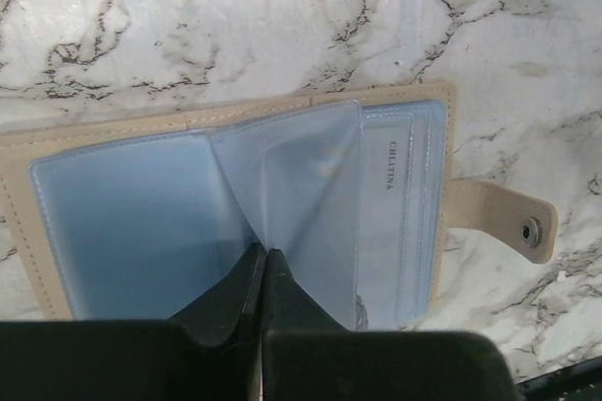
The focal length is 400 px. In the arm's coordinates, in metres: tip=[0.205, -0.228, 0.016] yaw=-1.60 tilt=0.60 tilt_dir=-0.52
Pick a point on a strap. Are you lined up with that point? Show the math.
Strap: at (506, 218)
Going straight down, the gripper lands at: (259, 252)
Offset right in the image ≈ 0.089 m
Offset up in the image ≈ 0.015 m
Image right, in the arm's axes = (cos(yaw), sin(yaw)) = (cos(-1.60), sin(-1.60)) = (-0.029, -1.000)
Image up, in the arm's axes = (-sin(yaw), cos(yaw)) = (1.000, -0.029)
Move = offset right * image right + offset up * image up = 0.089 * (-0.029, -1.000) + 0.015 * (1.000, -0.029) = (0.012, -0.089) m
Goal = tip + move = (0.205, -0.228) + (0.012, -0.089) = (0.217, -0.317) m
Length of the move = sqrt(0.012^2 + (-0.089)^2) = 0.090 m
Lined up (within 0.02 m)? 0.090 >= 0.02, so no
